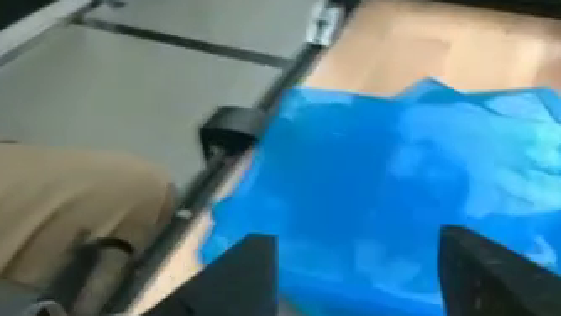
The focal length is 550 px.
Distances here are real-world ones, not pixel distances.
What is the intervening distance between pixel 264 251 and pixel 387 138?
0.20m

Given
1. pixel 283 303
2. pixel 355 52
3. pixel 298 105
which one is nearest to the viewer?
pixel 283 303

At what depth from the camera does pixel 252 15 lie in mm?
2287

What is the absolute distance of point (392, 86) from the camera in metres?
0.39

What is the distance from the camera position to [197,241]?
0.960ft

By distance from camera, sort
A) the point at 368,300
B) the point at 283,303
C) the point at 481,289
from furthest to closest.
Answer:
1. the point at 283,303
2. the point at 368,300
3. the point at 481,289

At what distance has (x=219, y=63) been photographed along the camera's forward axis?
2019 mm

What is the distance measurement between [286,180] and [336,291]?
67mm

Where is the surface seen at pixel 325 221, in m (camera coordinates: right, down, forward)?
(0.020, 0.028, 0.248)

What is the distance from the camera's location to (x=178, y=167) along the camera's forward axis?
5.218 feet

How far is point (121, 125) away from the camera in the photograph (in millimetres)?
1767

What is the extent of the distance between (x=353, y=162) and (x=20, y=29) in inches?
92.29

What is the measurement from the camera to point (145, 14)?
2390mm

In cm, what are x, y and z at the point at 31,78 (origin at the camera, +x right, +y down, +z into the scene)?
(-91.3, -29.4, 204.7)

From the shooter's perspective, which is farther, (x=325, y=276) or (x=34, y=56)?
(x=34, y=56)

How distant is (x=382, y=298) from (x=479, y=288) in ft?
0.45

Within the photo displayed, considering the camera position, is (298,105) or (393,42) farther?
(393,42)

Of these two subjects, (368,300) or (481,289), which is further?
(368,300)

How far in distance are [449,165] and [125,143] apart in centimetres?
153.2

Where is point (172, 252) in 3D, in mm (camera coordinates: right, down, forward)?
(-56, 49, 287)

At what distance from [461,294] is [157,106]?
1807 mm

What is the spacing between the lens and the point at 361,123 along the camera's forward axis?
29.8 centimetres

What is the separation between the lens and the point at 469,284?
90 mm
